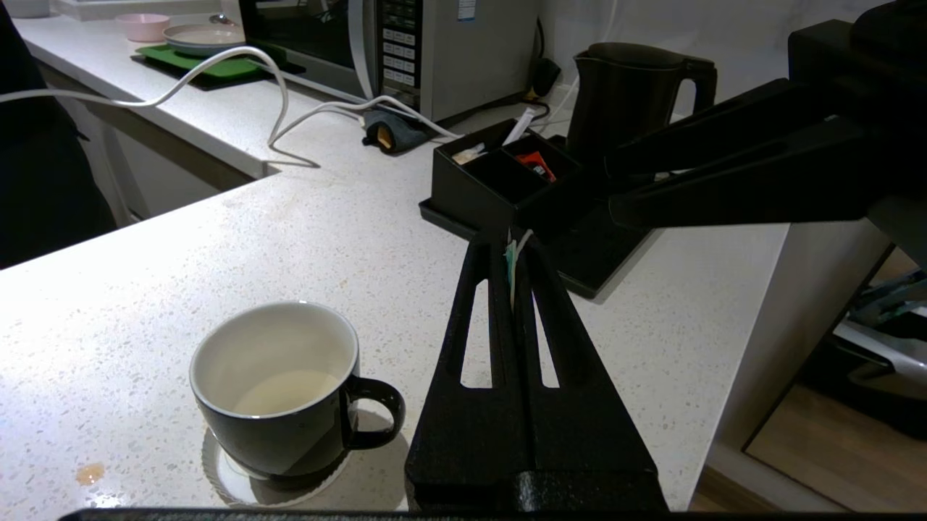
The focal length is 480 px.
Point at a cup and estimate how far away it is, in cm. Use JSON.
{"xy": [278, 386], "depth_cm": 31.4}
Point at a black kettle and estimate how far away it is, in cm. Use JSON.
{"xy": [632, 74], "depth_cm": 55.1}
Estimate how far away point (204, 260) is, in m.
0.477
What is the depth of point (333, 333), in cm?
29.9
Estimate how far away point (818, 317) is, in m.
0.874
